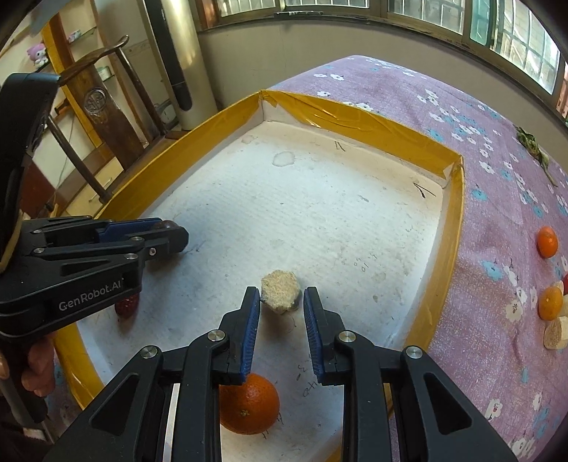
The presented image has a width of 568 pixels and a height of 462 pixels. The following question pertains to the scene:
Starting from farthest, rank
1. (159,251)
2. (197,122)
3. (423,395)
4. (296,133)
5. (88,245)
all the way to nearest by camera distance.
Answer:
1. (197,122)
2. (296,133)
3. (159,251)
4. (88,245)
5. (423,395)

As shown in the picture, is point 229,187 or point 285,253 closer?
point 285,253

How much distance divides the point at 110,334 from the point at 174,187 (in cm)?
14.8

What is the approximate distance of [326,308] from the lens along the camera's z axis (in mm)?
130

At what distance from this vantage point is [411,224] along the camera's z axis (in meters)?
0.156

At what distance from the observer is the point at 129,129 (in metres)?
0.633

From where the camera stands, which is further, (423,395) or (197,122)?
(197,122)

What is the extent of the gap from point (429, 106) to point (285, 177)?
29.6 centimetres

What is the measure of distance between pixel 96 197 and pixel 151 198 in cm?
143.5

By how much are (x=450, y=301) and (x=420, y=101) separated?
1.064ft

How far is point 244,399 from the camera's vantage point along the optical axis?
8.0cm

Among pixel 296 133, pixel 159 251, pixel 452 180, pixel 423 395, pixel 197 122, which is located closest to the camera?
pixel 423 395

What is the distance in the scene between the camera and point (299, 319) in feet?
0.418

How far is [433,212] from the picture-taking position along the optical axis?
16.0cm

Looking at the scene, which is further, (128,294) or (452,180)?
(452,180)

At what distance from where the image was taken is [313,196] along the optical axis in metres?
0.179

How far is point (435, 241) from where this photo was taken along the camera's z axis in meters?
0.143

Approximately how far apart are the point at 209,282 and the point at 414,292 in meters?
0.139

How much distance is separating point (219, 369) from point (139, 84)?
37.81 inches

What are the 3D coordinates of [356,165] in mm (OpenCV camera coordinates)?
(68, -62, 197)

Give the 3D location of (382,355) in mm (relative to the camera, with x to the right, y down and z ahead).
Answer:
(37, 46, 68)

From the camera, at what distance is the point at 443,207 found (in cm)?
15.5

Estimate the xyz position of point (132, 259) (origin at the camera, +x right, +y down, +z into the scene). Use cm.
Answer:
(-6.9, 1.3, 8.5)
